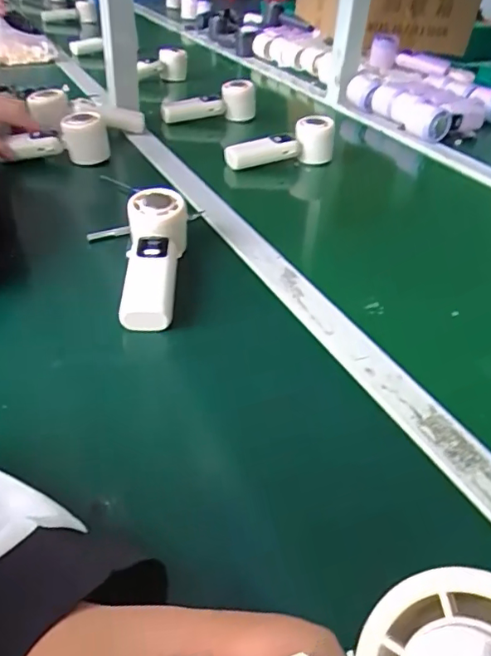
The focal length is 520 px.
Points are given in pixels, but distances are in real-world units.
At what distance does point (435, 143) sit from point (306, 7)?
0.671 m

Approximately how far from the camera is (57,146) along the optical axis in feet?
2.363

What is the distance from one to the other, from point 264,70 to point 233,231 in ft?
2.940

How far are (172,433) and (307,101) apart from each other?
0.889 meters

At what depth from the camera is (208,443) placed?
584mm

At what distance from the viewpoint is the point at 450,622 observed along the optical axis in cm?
12.7

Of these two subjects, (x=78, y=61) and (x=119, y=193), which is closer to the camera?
(x=119, y=193)

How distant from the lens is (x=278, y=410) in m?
0.571

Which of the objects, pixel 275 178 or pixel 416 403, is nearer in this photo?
pixel 416 403

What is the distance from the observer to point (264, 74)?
1336mm

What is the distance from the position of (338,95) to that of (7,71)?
73.5 centimetres

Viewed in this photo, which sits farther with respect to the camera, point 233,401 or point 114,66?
point 114,66

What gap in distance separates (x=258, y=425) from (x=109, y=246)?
259 mm

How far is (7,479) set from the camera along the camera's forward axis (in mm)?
287

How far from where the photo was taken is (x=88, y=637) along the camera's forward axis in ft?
0.586

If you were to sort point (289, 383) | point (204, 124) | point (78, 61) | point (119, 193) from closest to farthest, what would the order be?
point (289, 383) < point (119, 193) < point (204, 124) < point (78, 61)

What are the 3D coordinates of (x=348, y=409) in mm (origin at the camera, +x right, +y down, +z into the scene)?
(112, 89, 566)

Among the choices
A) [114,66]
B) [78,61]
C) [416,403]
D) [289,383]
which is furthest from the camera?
[78,61]

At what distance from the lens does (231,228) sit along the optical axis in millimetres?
612

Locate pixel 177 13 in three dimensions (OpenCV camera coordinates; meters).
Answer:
(-0.271, -1.245, 2.072)

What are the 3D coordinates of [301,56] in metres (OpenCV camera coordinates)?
(0.130, -0.632, 1.215)

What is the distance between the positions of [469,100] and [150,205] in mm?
764

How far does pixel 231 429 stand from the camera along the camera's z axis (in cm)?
58.0
